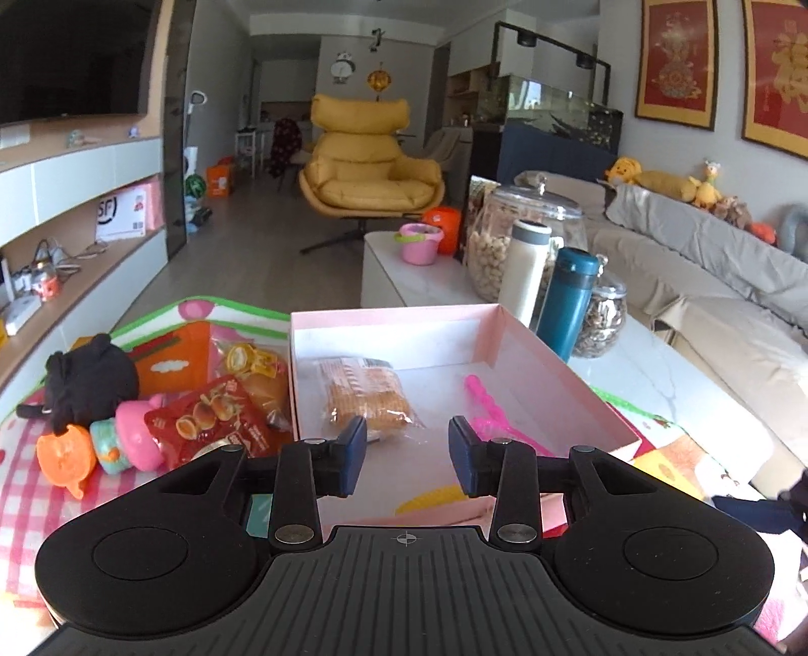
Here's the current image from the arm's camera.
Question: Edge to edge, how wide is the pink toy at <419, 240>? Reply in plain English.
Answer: roughly 115 millimeters

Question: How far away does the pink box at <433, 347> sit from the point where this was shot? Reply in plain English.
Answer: Estimated at 353 millimeters.

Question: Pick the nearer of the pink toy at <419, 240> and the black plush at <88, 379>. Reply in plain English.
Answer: The black plush is the nearer one.

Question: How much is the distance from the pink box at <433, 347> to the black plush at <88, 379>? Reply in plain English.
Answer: Somewhere around 299 millimeters.

